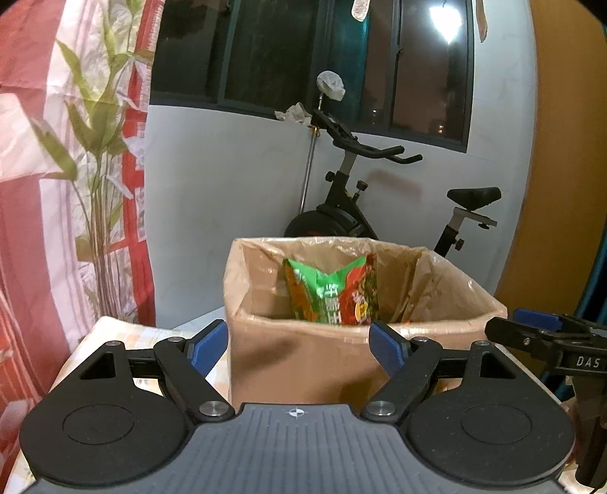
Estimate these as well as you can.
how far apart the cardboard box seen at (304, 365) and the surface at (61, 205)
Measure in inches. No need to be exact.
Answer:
Estimated: 18 in.
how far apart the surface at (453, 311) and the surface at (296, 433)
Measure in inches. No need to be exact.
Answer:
Estimated: 14 in.
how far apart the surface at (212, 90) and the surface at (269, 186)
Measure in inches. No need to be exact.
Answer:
Estimated: 24 in.
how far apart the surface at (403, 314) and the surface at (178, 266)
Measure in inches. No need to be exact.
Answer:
Estimated: 39 in.
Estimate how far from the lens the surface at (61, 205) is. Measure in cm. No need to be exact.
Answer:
Depth: 35 cm.
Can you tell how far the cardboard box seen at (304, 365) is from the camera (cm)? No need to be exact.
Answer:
That's 21 cm.
